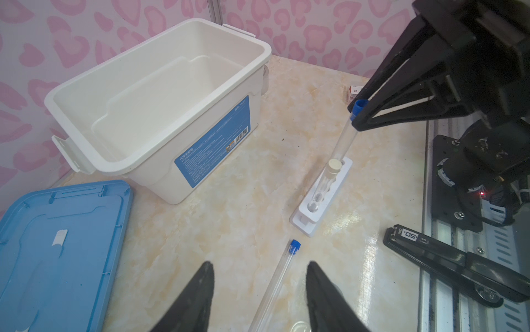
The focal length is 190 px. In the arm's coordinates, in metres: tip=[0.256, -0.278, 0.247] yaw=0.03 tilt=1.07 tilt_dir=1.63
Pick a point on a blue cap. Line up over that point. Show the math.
Blue cap: at (295, 244)
Going straight down, the gripper lands at: (263, 292)
Error right in the image: about 0.055 m
Error up in the image: about 0.062 m
Image right, in the arm's axes = (cos(yaw), sin(yaw)) = (cos(0.03), sin(0.03)) = (1.000, 0.030)
Image up, in the arm's axes = (-sin(yaw), cos(yaw)) = (-0.030, 1.000)
Move = error right * image right + error up * image up = 0.055 * (1.000, 0.030) + 0.062 * (-0.030, 1.000) = (0.053, 0.064) m
Target = tip + move = (0.256, -0.278) + (0.053, 0.064) = (0.309, -0.214) m
Distance to move = sqrt(0.053^2 + 0.064^2) = 0.083 m
Lined up before moving (within 0.02 m)? 0.083 >= 0.02, so no
